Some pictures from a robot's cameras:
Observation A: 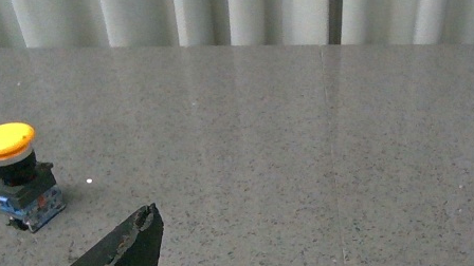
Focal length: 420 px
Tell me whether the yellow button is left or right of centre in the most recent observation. Left
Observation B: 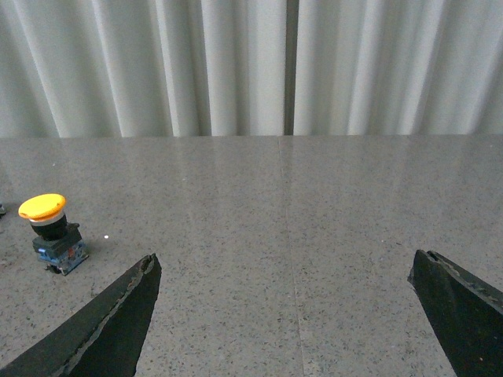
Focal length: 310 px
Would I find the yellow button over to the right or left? Left
